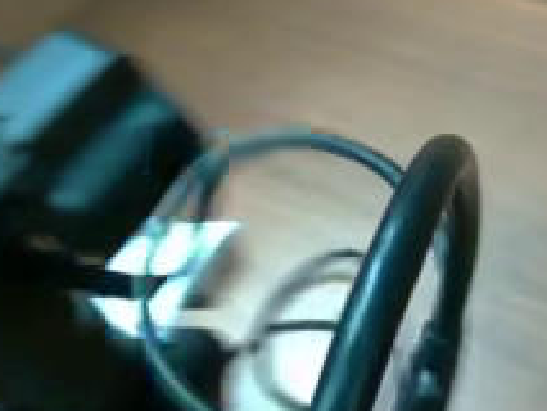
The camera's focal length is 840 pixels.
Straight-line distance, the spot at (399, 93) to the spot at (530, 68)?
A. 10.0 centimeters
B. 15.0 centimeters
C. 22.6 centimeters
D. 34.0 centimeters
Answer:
A. 10.0 centimeters
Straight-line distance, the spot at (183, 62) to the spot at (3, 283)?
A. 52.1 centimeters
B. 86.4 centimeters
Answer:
A. 52.1 centimeters
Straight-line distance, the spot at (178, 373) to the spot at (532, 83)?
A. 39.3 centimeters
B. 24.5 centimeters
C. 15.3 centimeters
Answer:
A. 39.3 centimeters
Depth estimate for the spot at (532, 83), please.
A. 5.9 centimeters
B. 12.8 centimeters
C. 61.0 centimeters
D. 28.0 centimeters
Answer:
C. 61.0 centimeters
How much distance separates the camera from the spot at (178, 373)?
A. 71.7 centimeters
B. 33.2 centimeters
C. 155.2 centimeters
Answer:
B. 33.2 centimeters
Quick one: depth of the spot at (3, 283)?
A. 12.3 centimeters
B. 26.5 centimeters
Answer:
B. 26.5 centimeters
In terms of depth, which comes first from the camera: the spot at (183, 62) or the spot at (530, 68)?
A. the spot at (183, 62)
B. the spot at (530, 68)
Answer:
B. the spot at (530, 68)
